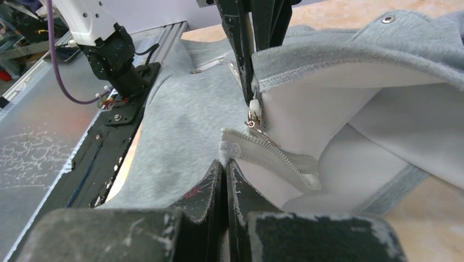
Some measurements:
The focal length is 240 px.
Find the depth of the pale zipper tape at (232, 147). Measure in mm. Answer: 146
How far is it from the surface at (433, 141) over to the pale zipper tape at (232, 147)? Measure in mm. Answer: 251
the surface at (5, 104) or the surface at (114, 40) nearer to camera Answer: surface at (114, 40)
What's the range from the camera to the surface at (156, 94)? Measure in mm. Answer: 421
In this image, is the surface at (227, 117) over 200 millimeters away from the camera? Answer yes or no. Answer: Yes.
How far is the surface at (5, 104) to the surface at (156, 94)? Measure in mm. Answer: 607
